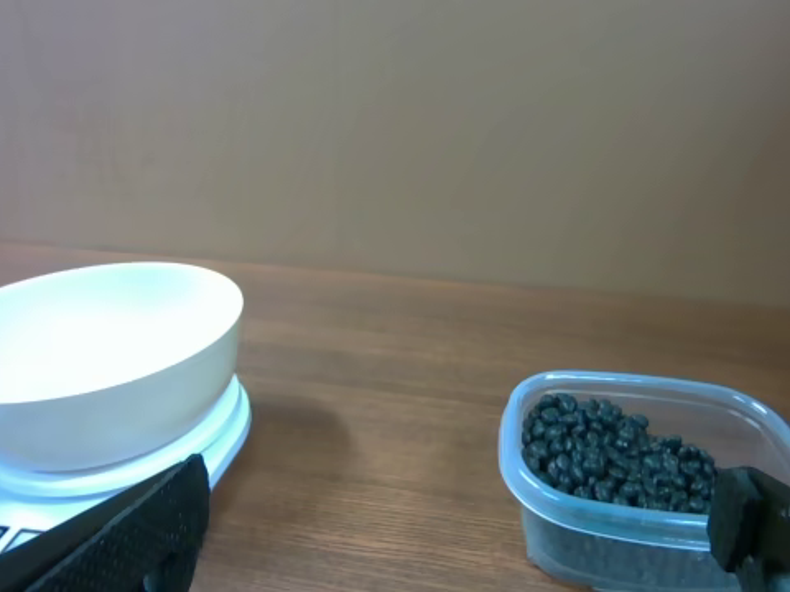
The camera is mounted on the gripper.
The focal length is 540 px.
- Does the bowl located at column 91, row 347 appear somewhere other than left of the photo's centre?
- No
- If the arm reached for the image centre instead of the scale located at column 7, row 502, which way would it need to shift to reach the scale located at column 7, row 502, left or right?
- Left
